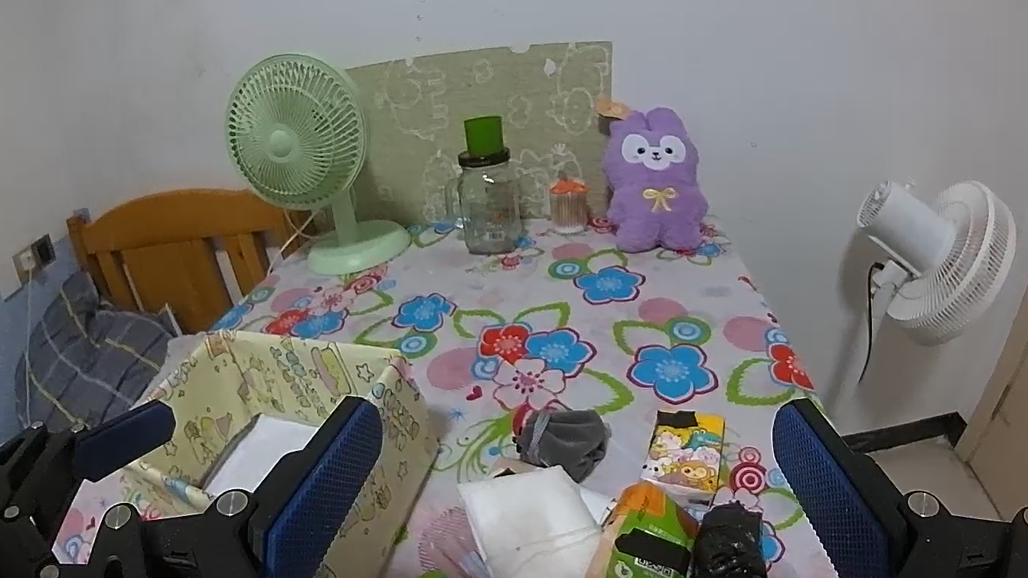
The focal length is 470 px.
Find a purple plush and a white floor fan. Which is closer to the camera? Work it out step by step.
Purple plush: at (650, 162), depth ≈ 63.2 cm
White floor fan: at (952, 249), depth ≈ 55.5 cm
Compare the depths: 55.5 < 63.2
Closer to the camera: white floor fan
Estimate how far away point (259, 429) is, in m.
0.333
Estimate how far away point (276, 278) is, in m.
0.627
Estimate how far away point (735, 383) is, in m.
0.390
